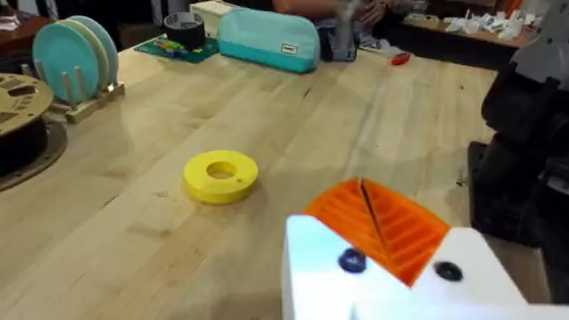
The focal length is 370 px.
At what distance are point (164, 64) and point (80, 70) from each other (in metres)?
0.238

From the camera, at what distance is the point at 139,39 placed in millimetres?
2399

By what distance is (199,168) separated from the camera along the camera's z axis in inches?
17.60

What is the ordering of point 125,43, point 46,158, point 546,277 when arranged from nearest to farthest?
point 546,277
point 46,158
point 125,43

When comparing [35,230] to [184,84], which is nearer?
[35,230]

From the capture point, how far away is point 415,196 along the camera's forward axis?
0.463 metres

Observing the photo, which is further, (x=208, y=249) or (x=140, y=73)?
(x=140, y=73)

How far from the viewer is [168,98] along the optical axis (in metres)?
0.634

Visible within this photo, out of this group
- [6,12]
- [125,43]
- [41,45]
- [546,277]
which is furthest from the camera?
[125,43]

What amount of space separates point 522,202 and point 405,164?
0.142 metres

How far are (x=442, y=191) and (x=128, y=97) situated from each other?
50.9 cm

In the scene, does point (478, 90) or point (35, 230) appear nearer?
point (35, 230)

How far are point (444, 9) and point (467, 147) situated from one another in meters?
1.226

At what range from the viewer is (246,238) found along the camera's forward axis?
38.1cm

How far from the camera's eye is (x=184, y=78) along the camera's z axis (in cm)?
71.0

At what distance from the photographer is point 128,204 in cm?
40.9

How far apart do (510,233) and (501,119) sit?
122mm

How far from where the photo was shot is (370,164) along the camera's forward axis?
1.684ft

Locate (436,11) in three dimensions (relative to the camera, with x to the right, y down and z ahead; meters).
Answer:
(0.619, -0.603, 1.558)

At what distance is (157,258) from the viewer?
1.149 feet

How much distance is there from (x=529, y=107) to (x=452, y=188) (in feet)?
0.457

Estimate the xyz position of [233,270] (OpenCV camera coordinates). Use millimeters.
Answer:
(-49, 105, 347)

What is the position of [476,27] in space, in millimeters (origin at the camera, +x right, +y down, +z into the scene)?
(624, -432, 1249)
